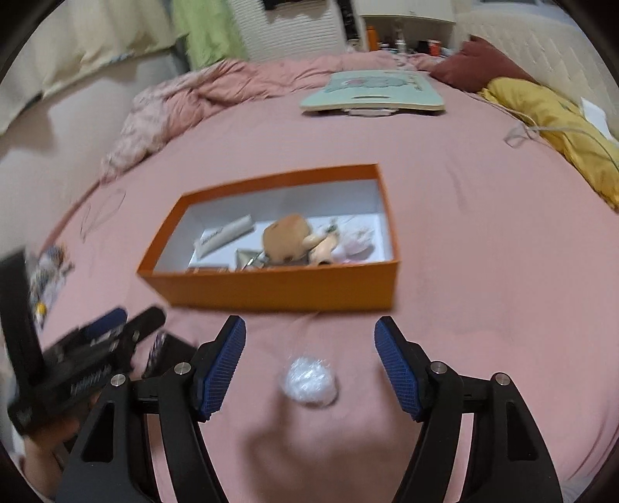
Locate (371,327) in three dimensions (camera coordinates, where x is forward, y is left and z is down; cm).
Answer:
(18.2, -5.1, 5.5)

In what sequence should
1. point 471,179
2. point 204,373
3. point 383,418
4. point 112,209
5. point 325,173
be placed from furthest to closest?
point 112,209 → point 471,179 → point 325,173 → point 383,418 → point 204,373

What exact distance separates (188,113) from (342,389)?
114.4 centimetres

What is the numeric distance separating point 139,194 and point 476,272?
2.340ft

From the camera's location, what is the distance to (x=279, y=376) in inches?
6.72

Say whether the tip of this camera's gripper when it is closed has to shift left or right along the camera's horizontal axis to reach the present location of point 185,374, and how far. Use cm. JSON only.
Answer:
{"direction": "left", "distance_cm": 4.4}

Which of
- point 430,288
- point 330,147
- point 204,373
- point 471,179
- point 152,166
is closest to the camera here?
point 204,373

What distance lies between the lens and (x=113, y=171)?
0.689 meters

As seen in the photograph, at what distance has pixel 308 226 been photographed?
240 millimetres

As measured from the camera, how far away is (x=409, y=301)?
0.614ft

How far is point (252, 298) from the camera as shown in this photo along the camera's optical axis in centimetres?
19.7

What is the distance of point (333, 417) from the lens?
0.143 m

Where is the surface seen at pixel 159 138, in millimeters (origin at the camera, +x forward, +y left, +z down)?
(734, 599, -487)

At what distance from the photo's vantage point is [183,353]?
0.604ft

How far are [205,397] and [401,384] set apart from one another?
7.1cm

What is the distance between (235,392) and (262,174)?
13.08 inches

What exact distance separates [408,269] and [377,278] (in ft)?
0.221

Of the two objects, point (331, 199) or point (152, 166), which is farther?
point (152, 166)

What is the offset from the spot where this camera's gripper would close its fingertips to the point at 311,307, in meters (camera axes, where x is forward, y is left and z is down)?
(0.068, -0.002, 0.004)

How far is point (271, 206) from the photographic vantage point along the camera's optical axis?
27.6cm

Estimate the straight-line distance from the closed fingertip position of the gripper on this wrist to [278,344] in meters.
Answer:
0.073

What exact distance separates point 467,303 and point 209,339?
236 millimetres

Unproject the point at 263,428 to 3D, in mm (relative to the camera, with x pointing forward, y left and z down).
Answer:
(144, 34, 128)

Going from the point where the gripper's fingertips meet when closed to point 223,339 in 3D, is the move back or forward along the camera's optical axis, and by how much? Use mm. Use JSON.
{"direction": "back", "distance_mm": 38}

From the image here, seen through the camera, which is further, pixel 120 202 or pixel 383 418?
pixel 120 202

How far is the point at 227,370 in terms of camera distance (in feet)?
0.284

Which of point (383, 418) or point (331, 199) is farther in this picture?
point (331, 199)
